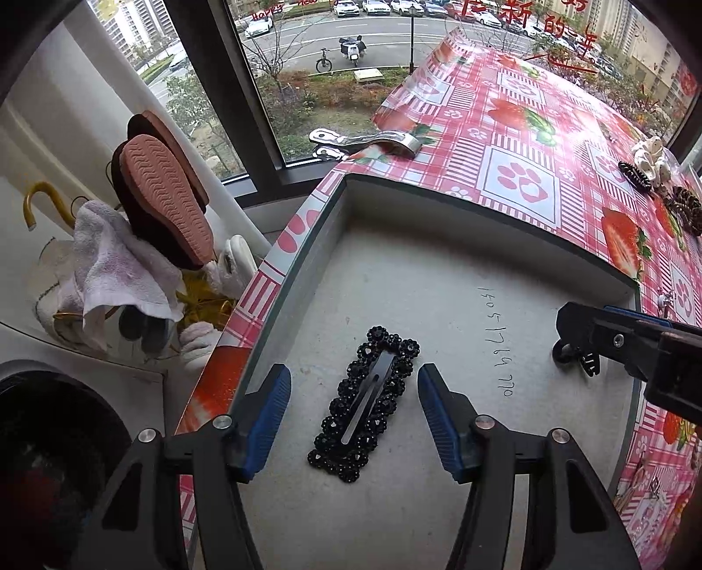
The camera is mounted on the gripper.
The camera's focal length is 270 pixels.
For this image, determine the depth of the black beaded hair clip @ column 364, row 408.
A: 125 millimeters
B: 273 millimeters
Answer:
A
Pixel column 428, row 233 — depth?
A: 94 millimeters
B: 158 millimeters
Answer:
B
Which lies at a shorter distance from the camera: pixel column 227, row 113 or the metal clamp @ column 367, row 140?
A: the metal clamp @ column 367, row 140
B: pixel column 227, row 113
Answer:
A
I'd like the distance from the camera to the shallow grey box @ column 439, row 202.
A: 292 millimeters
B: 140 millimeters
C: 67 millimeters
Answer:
B
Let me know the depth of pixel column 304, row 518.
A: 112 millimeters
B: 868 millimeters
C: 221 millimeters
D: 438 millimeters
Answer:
A
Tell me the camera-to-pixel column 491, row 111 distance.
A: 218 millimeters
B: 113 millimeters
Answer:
A
